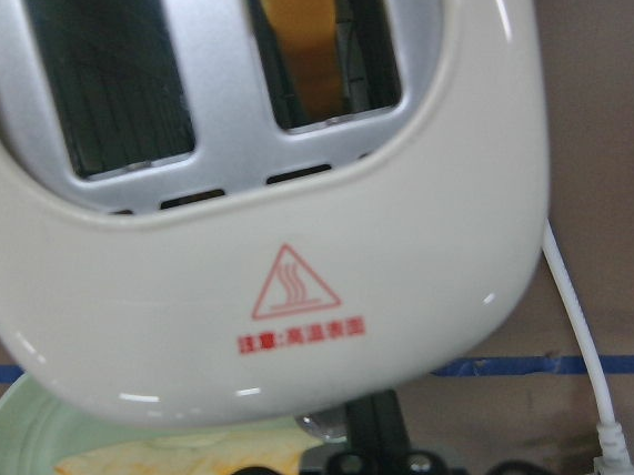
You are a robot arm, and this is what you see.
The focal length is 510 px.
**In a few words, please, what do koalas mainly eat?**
Eucalyptus leaves

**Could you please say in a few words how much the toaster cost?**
Can't tell from the photo

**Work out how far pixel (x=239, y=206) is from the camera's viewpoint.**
4.0 inches

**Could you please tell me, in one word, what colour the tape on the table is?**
Blue

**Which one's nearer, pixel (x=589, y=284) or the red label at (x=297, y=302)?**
The red label at (x=297, y=302)

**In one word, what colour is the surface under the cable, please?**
Brown

